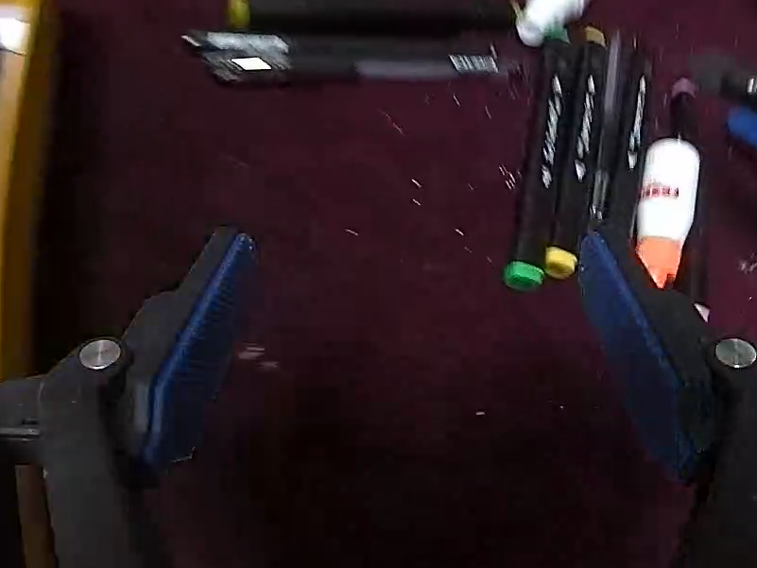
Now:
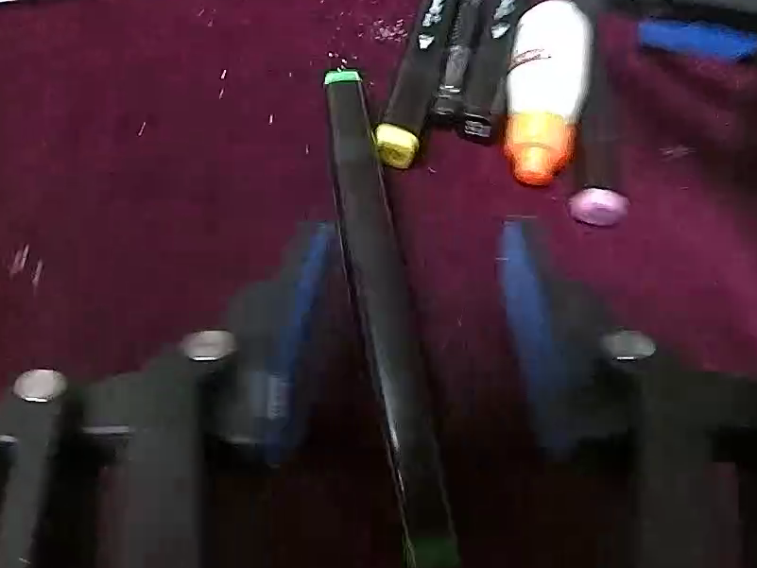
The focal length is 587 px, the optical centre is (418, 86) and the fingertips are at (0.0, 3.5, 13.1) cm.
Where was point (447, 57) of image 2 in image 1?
[593, 182]
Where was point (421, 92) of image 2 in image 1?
[578, 220]
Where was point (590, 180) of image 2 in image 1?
[692, 295]
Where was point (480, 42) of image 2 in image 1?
[617, 169]
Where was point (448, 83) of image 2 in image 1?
[594, 207]
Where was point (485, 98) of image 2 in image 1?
[622, 223]
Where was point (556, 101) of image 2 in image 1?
[678, 233]
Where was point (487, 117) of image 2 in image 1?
[624, 240]
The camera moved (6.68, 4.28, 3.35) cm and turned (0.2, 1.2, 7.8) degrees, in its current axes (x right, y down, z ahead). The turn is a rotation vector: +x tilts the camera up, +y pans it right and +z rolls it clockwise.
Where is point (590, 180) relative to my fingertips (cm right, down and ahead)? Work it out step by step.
Match in image 1: (692, 295)
Lens distortion: too large to triangulate
Depth by eye ≈ 18.4 cm
Right of the camera ≈ 5.6 cm
Down from the camera ≈ 3.1 cm
From the fingertips = (right, down, depth) - fingertips = (5.6, 3.1, 18.4) - (0.0, 3.5, 13.1) = (5.6, -0.4, 5.3) cm
Would closing now pinch that exact spot? no
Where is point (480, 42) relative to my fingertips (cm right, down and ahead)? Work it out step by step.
Match in image 1: (617, 169)
Lens distortion: too large to triangulate
Depth by eye ≈ 21.7 cm
Right of the camera = (x - centre x) × depth / focal length = (480 - 418) × 21.7 / 587 = 2.3 cm
Down from the camera = (y - centre y) × depth / focal length = (42 - 86) × 21.7 / 587 = -1.6 cm
From the fingertips = (right, down, depth) - fingertips = (2.3, -1.6, 21.7) - (0.0, 3.5, 13.1) = (2.3, -5.1, 8.6) cm
Would closing now pinch that exact spot? no
